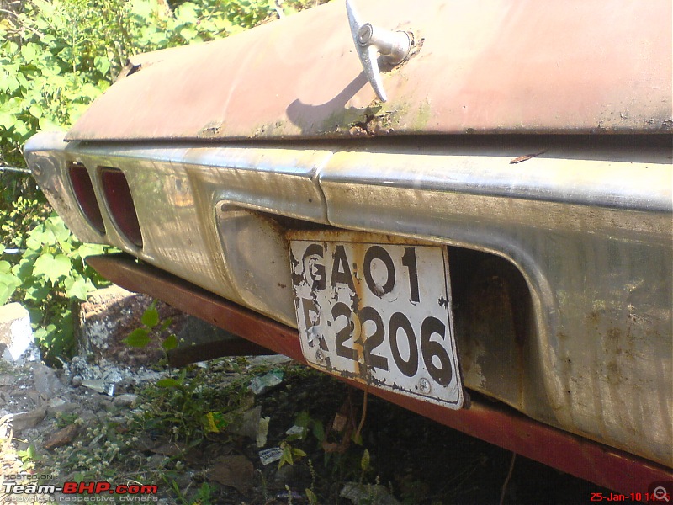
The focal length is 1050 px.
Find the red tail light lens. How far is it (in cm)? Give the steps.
Position in the image: (121, 204)
Edge pixels: (108, 168), (139, 247)
Apparent size = sqrt((139 - 108)^2 + (247 - 168)^2) = 85 px
Physical size ≈ 14.9 cm
Depth = focal length * physical size / apparent size = 1050 * 14.9 / 85 = 184.1 cm
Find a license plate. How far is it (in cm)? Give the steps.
Position in the image: (378, 312)
Edge pixels: (292, 231), (462, 393)
Apparent size = sqrt((462 - 292)^2 + (393 - 231)^2) = 235 px
Physical size ≈ 31.1 cm
Depth = focal length * physical size / apparent size = 1050 * 31.1 / 235 = 139.0 cm
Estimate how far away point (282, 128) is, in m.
1.43
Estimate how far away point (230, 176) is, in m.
1.47
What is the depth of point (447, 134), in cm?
124.4
